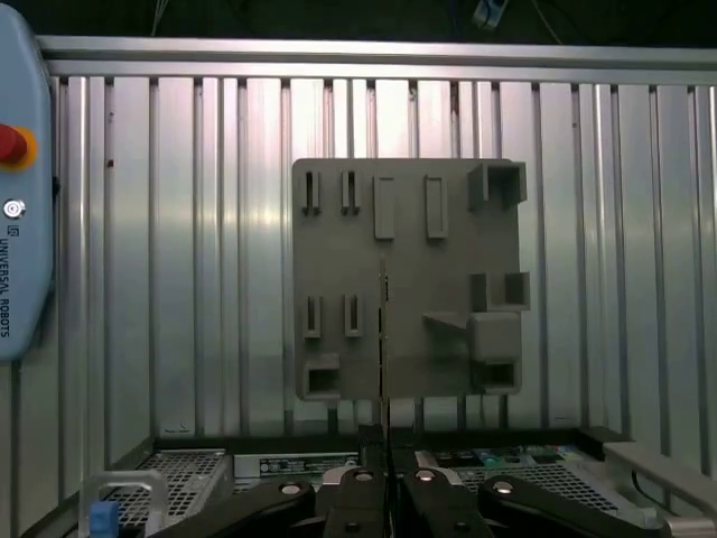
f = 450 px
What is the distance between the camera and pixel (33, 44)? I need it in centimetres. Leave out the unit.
37.1
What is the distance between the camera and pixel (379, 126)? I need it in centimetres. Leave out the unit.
41.4
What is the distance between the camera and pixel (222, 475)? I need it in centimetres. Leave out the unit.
34.3
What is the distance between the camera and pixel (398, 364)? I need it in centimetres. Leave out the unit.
40.0
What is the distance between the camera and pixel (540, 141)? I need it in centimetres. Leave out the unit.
42.4
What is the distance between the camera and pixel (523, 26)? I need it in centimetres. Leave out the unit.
128.8
